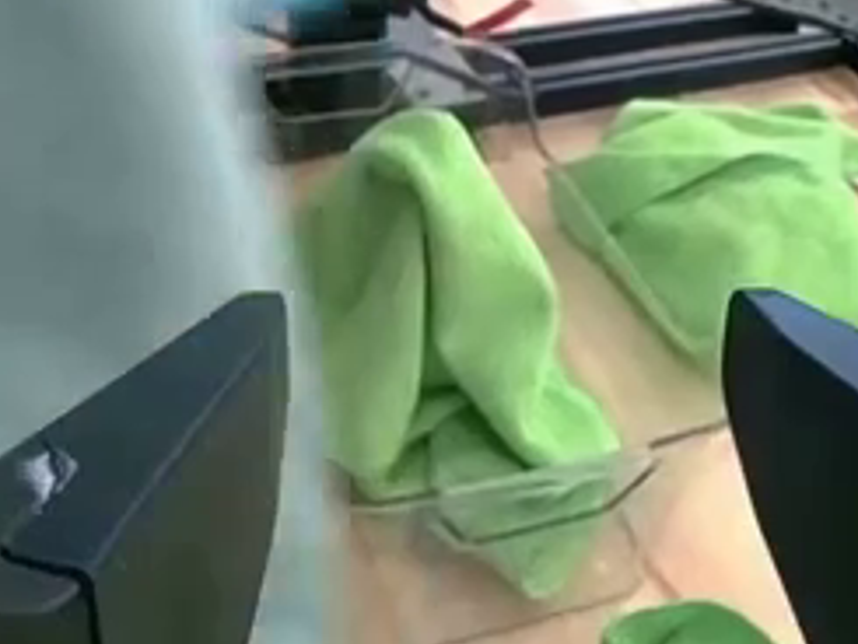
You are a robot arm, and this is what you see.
Q: Is the green cloth at pixel <709, 204> on the right-hand or left-hand side of the green towel at pixel <460, 411> in this picture?
A: right
Q: Is the green towel at pixel <460, 411> too wide for the robot's fingers, which open to 210 millimetres? Answer yes or no.
A: no
